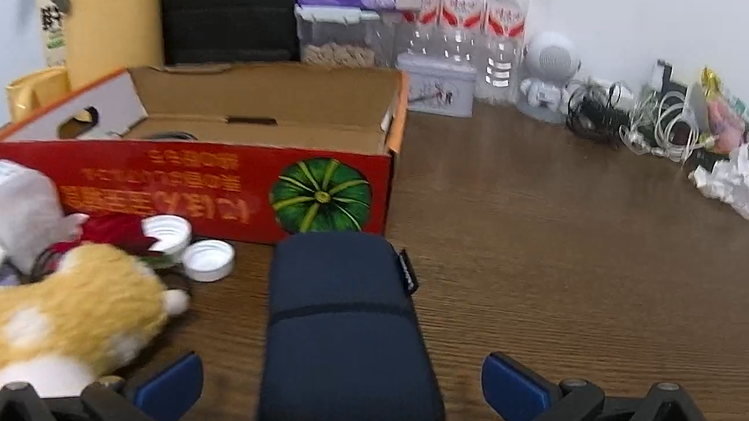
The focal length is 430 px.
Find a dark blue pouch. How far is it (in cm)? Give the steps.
Position in the image: (346, 334)
Edge pixels: (264, 351), (426, 351)
Size in the image = 426 - 264 = 162 px
Real size ≈ 6.9 cm
Distance from the camera = focal length * real size / size in the image = 430 * 6.9 / 162 = 18.3 cm
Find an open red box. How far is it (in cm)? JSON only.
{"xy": [204, 189], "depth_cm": 25.2}
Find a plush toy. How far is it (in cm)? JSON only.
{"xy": [66, 316], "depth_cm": 14.5}
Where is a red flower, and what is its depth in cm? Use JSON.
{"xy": [118, 233], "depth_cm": 19.8}
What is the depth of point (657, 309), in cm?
23.6
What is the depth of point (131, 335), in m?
0.168
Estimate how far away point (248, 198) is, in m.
0.252
